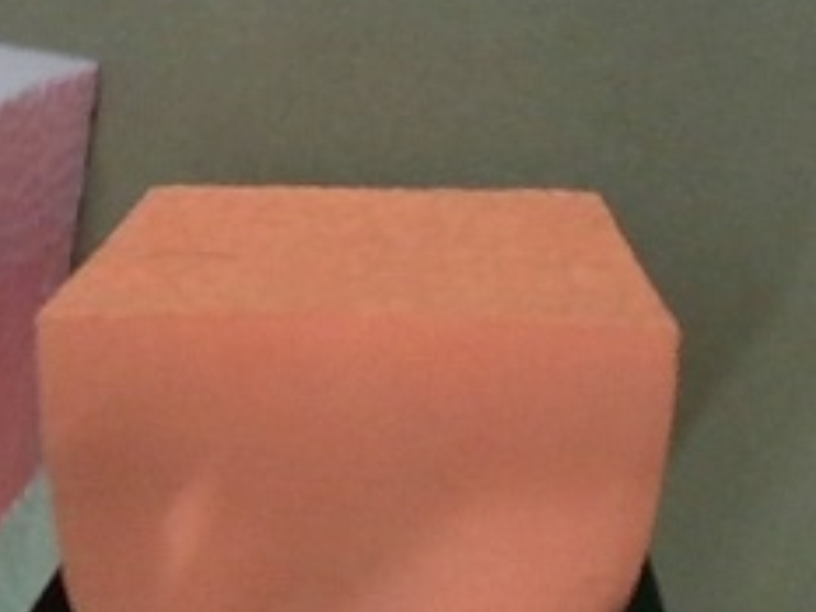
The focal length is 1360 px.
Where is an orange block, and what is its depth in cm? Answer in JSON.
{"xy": [358, 421], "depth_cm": 12.5}
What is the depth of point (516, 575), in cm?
12.9
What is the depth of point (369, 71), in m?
0.190
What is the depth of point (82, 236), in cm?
19.3
